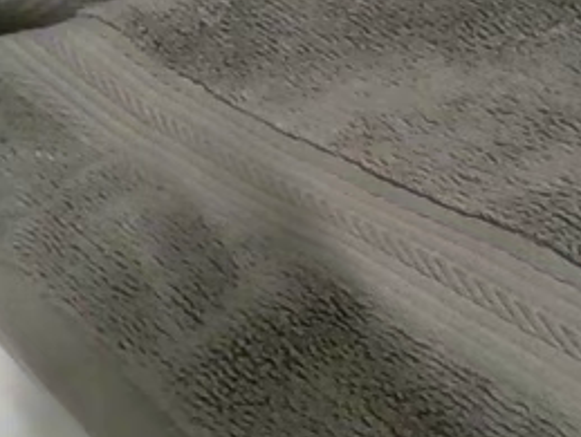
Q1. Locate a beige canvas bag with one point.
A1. I can't spot any beige canvas bag.

Q2. How far does the towel at pixel (369, 225) lie from the point of view of this shot? Reply in plain English.
A2. About 221 millimeters.

Q3. From the viewpoint of this shot, is the spot at (339, 258) under 90 millimeters away? (Y/N)
A3. N.

